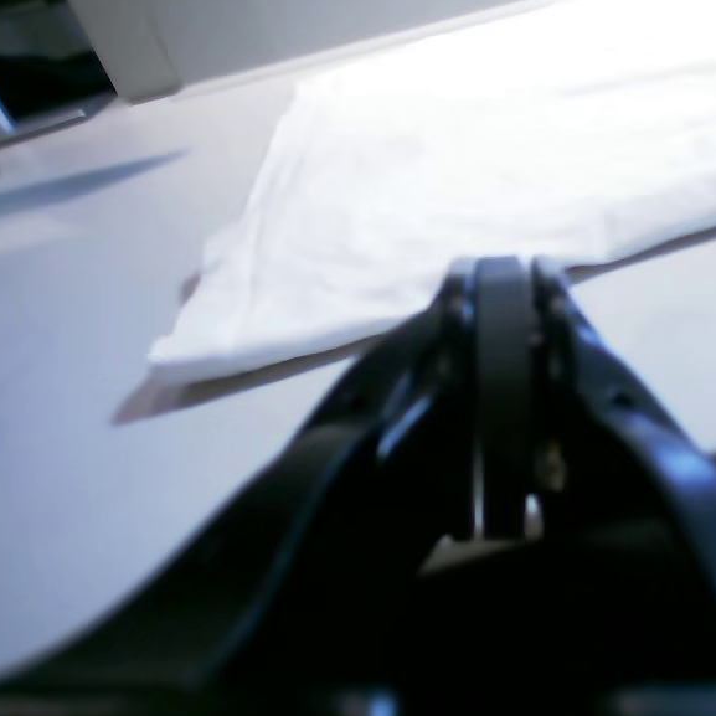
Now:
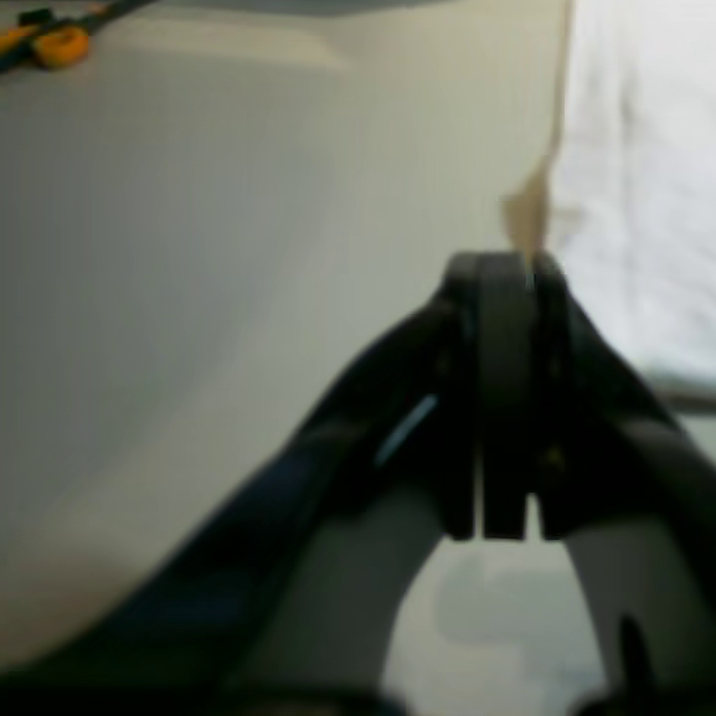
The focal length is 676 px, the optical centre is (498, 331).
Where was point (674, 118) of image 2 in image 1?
[324, 179]
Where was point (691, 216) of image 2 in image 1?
[315, 237]
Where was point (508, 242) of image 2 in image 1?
[171, 307]
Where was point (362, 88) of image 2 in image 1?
[78, 242]
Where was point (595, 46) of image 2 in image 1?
[278, 152]
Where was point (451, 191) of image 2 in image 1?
[134, 289]
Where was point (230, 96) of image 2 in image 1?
out of view
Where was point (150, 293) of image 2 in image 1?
out of view
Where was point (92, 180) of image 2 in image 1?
out of view
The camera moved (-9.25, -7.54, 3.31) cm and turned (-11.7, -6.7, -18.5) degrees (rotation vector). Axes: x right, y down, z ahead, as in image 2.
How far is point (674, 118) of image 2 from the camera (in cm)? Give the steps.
Same point in image 1: (324, 179)
Lens distortion: small
With the camera's turn undone = (324, 179) rotated by (11.7, 6.7, 18.5) degrees = (478, -7)
Disparity in x = 478 - 674 = -196 px
Pixels from centre = 478 - 498 = -20 px
Depth = (focal length · move right - pixels from centre · move ahead) / disparity = (676 · (-9.25) - (-20) · 3.31) / (-196) = (-6253 - (-66.2)) / (-196) = -6186.8 / (-196) = 31.6 cm
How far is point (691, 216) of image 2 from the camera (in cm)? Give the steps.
Same point in image 1: (315, 237)
Lens distortion: small
With the camera's turn undone = (315, 237) rotated by (11.7, 6.7, 18.5) degrees = (451, 52)
Disparity in x = 451 - 691 = -240 px
Pixels from centre = 451 - 498 = -47 px
Depth = (focal length · move right - pixels from centre · move ahead) / disparity = (676 · (-9.25) - (-47) · 3.31) / (-240) = (-6253 - (-155.57)) / (-240) = -6097.43 / (-240) = 25.4 cm
